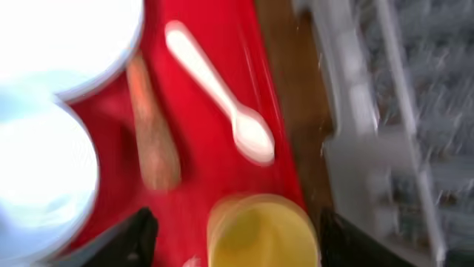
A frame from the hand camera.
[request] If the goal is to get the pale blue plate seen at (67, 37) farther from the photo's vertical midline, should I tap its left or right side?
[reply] right
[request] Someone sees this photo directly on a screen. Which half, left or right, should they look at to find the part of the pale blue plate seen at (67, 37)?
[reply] left
